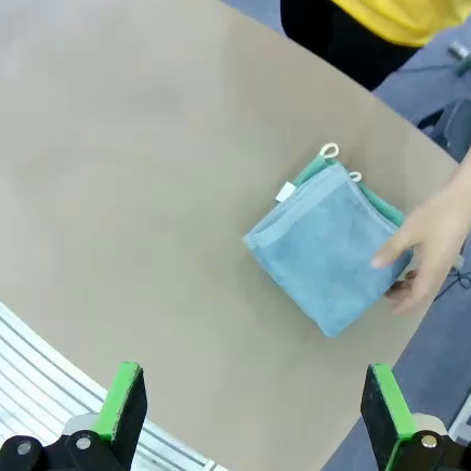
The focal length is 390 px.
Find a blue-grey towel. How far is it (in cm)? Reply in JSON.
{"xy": [316, 244], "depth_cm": 50.5}
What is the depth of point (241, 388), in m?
0.522
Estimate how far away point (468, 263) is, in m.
1.515
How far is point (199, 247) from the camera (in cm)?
53.2
